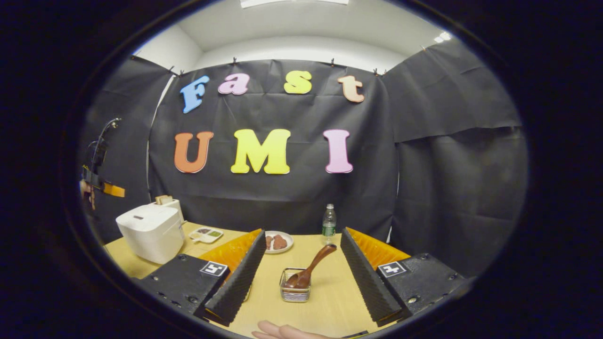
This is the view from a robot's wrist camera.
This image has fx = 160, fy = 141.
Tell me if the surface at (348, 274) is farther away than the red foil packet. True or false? I don't see any red foil packet in this image.
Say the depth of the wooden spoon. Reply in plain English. Somewhere near 33 centimetres.
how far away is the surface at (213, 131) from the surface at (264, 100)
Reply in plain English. Best guess: 41 centimetres.
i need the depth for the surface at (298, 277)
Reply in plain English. Roughly 30 centimetres.
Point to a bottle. (329, 222)
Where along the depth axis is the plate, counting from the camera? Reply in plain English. Maybe 65 centimetres.
